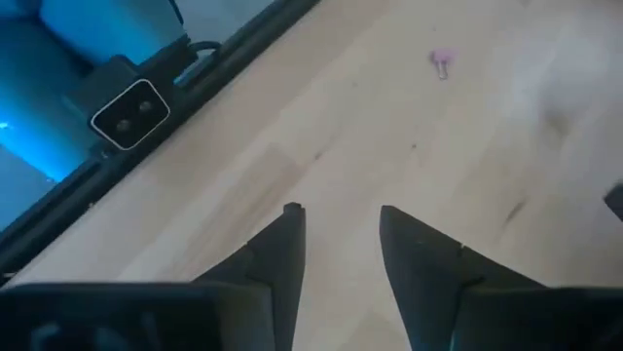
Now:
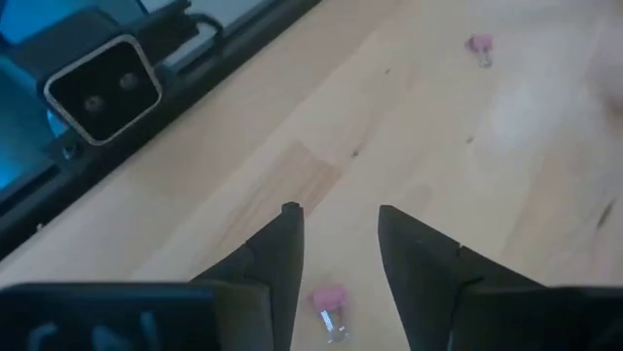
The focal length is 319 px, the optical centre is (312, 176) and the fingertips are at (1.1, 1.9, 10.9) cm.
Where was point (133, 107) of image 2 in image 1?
[150, 123]
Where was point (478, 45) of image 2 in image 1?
[438, 59]
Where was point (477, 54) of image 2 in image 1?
[437, 66]
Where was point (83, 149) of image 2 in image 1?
[115, 152]
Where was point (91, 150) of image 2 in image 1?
[122, 153]
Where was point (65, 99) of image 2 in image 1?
[104, 126]
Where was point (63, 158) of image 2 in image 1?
[103, 158]
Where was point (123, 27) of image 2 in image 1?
[141, 71]
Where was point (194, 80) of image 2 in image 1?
[196, 93]
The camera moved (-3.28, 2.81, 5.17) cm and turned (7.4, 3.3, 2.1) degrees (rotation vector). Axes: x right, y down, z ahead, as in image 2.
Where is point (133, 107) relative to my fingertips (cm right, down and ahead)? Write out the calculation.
Match in image 1: (150, 123)
Lens distortion: small
With the camera's turn undone = (150, 123) rotated by (-7.4, -3.3, -2.1) degrees = (127, 170)
Shift in y = 170 - 107 = 63 px
Pixels from centre = 170 - 176 = -6 px
Depth = (focal length * move down - pixels from centre * move ahead) / shift = (319 * 2.81 - (-6) * 5.17) / 63 = (896.39 - (-31.02)) / 63 = 927.41 / 63 = 14.7 cm
Right of the camera = (x - centre x) * depth / focal length = (133 - 312) * 14.7 / 319 = -8.2 cm
Down from the camera = (y - centre y) * depth / focal length = (107 - 176) * 14.7 / 319 = -3.2 cm
From the fingertips = (right, down, depth) - fingertips = (-8.2, -3.2, 14.7) - (1.1, 1.9, 10.9) = (-9.3, -5.1, 3.8) cm
Would closing now pinch that exact spot? no
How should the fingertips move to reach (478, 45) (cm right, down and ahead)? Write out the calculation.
Match in image 1: (438, 59)
Lens distortion: small
With the camera's turn undone = (438, 59) rotated by (-7.4, -3.3, -2.1) degrees = (410, 102)
Shift in x = 410 - 478 = -68 px
Pixels from centre = 410 - 312 = 98 px
Depth = (focal length * move right - pixels from centre * move ahead) / shift = (319 * (-3.28) - 98 * 5.17) / (-68) = (-1046.32 - 506.66) / (-68) = -1552.98 / (-68) = 22.8 cm
Right of the camera ≈ 12.0 cm
Down from the camera ≈ -9.5 cm
From the fingertips = (right, down, depth) - fingertips = (12.0, -9.5, 22.8) - (1.1, 1.9, 10.9) = (10.9, -11.4, 11.9) cm
Would closing now pinch that exact spot? no
